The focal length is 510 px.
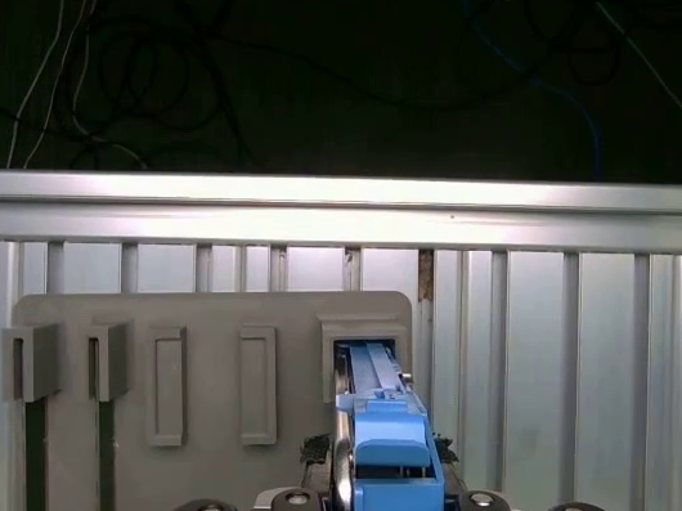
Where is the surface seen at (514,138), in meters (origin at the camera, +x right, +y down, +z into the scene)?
(0.382, -0.258, 1.124)

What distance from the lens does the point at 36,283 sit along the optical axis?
0.266 metres

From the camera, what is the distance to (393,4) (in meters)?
1.107

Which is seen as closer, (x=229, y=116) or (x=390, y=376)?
(x=390, y=376)

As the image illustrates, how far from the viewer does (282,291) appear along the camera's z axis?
26.7cm

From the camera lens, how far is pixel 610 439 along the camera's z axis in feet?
0.915

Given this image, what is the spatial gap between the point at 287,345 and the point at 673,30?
1297mm

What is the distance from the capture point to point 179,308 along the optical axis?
262 mm

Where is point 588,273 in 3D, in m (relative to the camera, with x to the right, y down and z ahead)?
(0.136, 0.010, 0.279)

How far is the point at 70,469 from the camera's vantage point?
25.7 centimetres

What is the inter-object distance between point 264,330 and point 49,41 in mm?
1148

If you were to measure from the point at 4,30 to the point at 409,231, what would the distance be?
1.229 metres

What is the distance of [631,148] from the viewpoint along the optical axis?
113.7 cm

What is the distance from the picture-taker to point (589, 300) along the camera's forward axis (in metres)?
0.279

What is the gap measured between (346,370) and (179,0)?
1.132 m

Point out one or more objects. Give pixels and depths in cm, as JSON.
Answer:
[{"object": "disk", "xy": [387, 458], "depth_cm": 12.2}, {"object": "pale grey slotted holder plate", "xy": [209, 315], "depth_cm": 26.2}]

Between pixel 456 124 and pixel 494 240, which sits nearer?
pixel 494 240

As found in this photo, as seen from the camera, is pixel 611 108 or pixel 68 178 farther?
pixel 611 108
